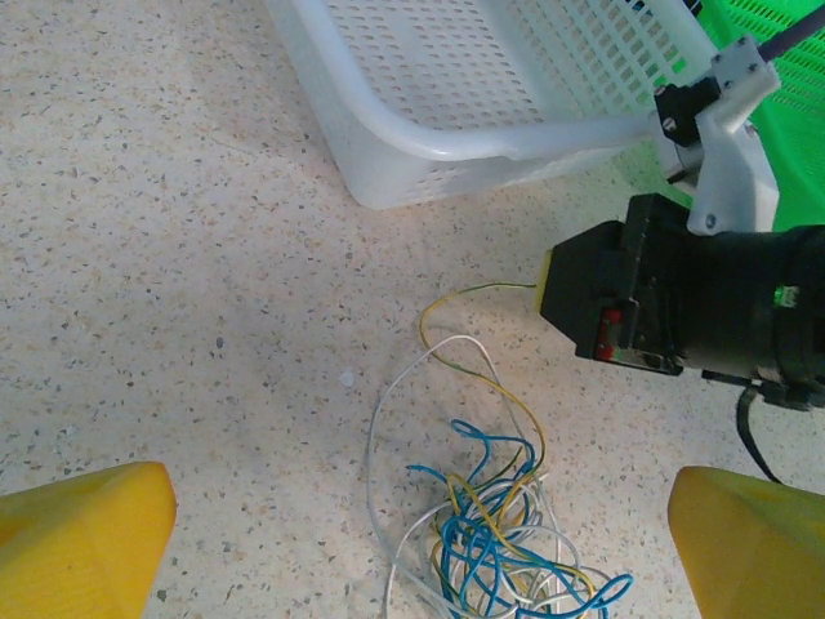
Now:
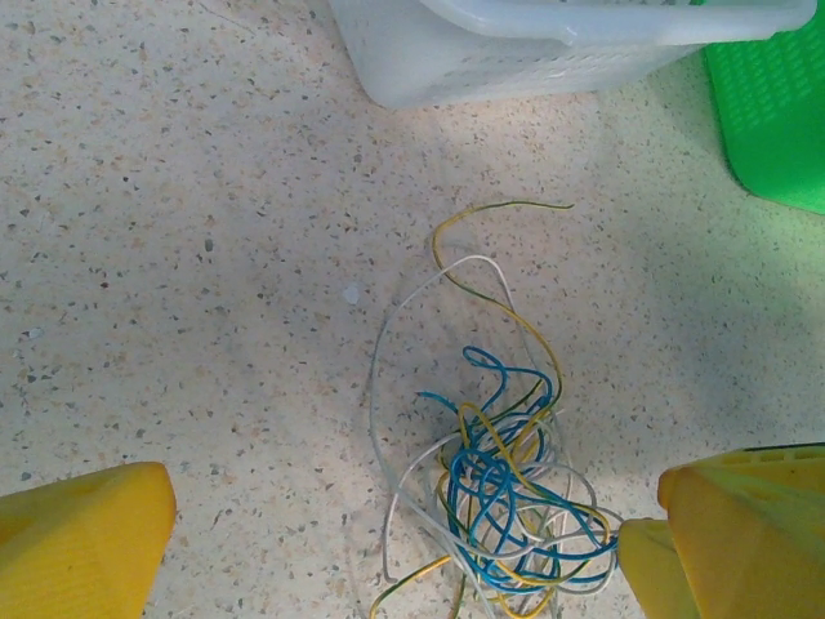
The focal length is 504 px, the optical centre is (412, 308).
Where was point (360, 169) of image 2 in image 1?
[351, 265]
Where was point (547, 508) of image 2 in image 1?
[538, 571]
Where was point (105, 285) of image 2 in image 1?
[130, 384]
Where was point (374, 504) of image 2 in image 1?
[375, 574]
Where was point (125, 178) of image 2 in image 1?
[148, 290]
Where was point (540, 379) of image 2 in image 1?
[522, 447]
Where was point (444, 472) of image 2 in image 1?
[438, 540]
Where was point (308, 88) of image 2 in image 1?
[304, 198]
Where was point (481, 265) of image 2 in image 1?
[465, 343]
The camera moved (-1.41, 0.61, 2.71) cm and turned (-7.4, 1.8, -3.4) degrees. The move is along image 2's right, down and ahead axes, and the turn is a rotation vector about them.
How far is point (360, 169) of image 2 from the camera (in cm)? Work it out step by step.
Same point in image 1: (351, 265)
Lens distortion: small
Without the rotation = (351, 265) rotated by (7.4, -1.8, 3.4) degrees = (338, 194)
Shift in y = 194 − 169 = 25 px
Pixels from centre = 194 − 308 = -114 px
Depth = (focal length × move down − pixels from centre × move ahead) / shift = (504 × 0.61 − (-114) × 2.71) / 25 = (307.44 − (-308.94)) / 25 = 616.38 / 25 = 24.7 cm
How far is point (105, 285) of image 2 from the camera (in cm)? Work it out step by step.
Same point in image 1: (130, 384)
Lens distortion: small
Without the rotation = (130, 384) rotated by (7.4, -1.8, 3.4) degrees = (109, 302)
Shift in y = 302 − 285 = 17 px
Pixels from centre = 302 − 308 = -6 px
Depth = (focal length × move down − pixels from centre × move ahead) / shift = (504 × 0.61 − (-6) × 2.71) / 17 = (307.44 − (-16.26)) / 17 = 323.7 / 17 = 19.0 cm
